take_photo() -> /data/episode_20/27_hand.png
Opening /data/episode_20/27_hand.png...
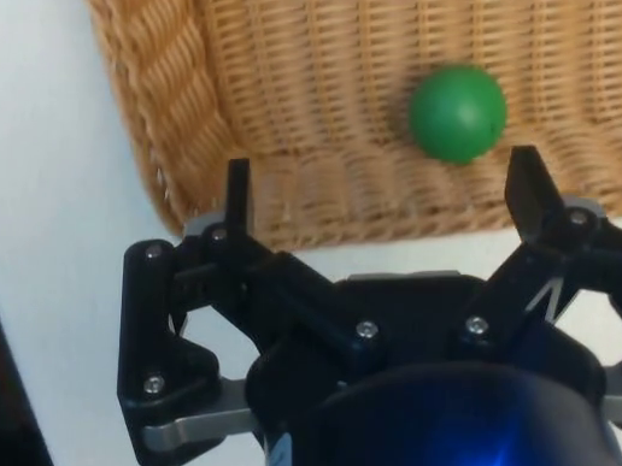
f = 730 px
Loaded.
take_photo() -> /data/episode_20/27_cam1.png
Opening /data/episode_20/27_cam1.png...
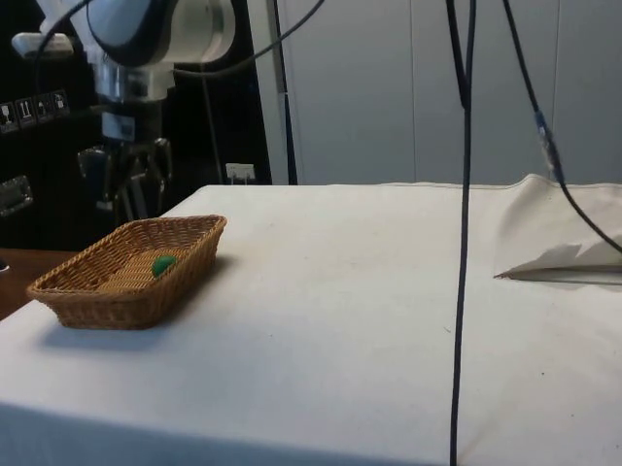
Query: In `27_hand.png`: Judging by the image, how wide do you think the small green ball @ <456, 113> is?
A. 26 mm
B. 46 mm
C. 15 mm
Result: B
